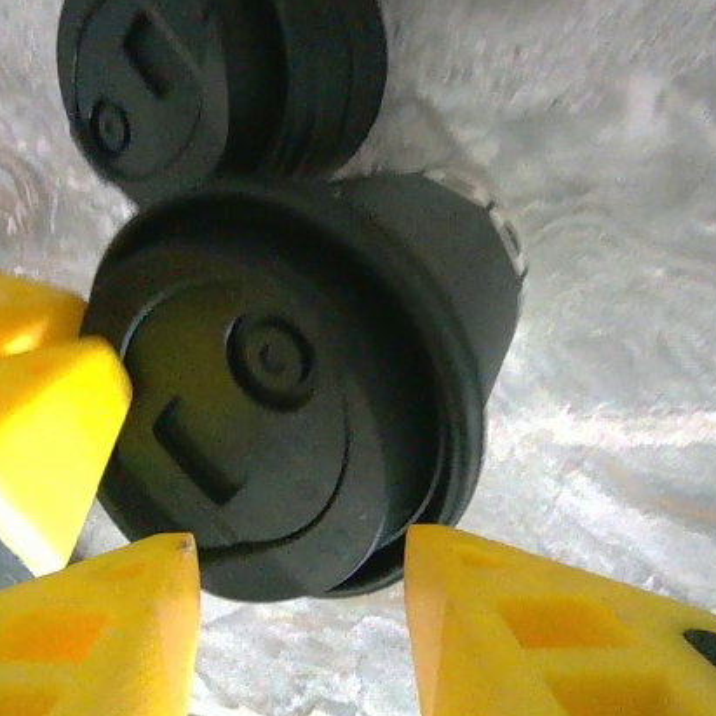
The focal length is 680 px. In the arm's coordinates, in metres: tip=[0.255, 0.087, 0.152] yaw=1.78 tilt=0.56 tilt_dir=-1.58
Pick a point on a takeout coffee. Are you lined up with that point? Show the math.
Takeout coffee: at (293, 391)
Spot straight below the gripper: (381, 472)
Offset right in the image ≈ -0.018 m
Offset up in the image ≈ 0.010 m
Image right, in the arm's axes = (cos(yaw), sin(yaw)) = (cos(1.78), sin(1.78)) = (-0.208, 0.978)
Image up, in the arm's axes = (-sin(yaw), cos(yaw)) = (-0.978, -0.208)
Move = offset right × image right + offset up × image up = -0.018 × (-0.208, 0.978) + 0.010 × (-0.978, -0.208) = (-0.006, -0.020) m
Target = tip + move = (0.255, 0.087) + (-0.006, -0.020) = (0.249, 0.067) m
Length of the move = √((-0.006)² + (-0.020)²) = 0.021 m
Lined up (within 0.02 m)? 0.021 ≥ 0.02, so no
